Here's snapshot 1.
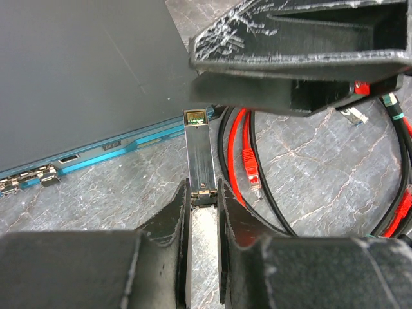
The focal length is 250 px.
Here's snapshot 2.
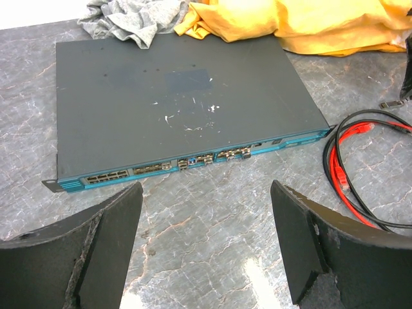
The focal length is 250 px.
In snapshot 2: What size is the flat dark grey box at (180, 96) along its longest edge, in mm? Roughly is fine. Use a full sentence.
The physical length of the flat dark grey box at (180, 96) comes to roughly 438 millimetres.
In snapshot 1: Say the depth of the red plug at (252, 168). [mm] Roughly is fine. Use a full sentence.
Seen from the camera, the red plug at (252, 168) lies at a depth of 259 millimetres.
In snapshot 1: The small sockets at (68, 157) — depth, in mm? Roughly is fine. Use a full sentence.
Looking through the camera, the small sockets at (68, 157) are about 214 millimetres away.
